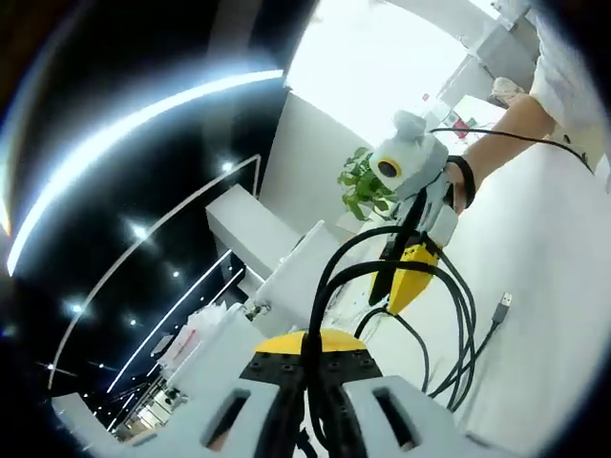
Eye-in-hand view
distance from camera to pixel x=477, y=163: 0.17 m.
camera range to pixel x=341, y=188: 3.16 m.
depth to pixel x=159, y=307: 3.70 m.
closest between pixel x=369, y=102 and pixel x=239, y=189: Pixel x=369, y=102.
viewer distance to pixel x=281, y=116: 2.94 m.
